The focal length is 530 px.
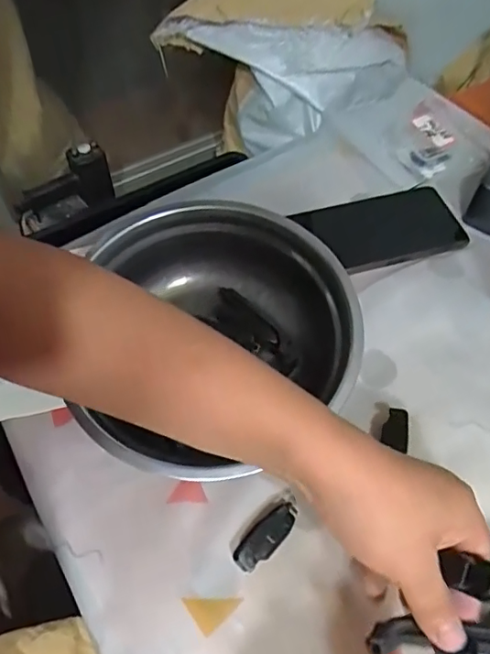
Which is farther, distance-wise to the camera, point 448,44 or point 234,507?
point 448,44

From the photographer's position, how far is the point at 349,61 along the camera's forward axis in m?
1.025

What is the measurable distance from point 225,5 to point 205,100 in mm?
287

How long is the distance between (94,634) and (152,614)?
0.036 metres

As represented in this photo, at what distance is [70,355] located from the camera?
0.243m

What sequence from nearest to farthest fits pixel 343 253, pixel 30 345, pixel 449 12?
pixel 30 345
pixel 343 253
pixel 449 12

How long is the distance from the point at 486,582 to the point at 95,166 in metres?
1.080

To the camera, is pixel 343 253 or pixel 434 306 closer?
pixel 434 306

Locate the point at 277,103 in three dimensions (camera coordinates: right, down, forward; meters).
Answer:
(0.065, -0.437, 1.059)

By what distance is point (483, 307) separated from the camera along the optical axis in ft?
1.454

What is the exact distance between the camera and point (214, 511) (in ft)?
1.136

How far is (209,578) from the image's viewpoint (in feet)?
1.064

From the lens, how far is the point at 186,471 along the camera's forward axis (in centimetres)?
31.1

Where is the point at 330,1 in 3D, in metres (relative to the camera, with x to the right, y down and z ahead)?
(0.159, -0.604, 1.010)

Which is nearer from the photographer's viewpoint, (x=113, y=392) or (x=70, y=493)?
(x=113, y=392)

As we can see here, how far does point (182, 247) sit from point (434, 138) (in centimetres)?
29.3

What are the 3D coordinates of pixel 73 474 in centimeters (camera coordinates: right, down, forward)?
(-11.9, 10.3, 36.3)

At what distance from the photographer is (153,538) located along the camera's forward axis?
0.335m

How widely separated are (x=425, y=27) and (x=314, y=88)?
0.472 meters

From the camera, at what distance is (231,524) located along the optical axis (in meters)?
0.342

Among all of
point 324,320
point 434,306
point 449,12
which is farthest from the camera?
point 449,12

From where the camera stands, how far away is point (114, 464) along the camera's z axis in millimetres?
363

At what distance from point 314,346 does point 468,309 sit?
0.149m
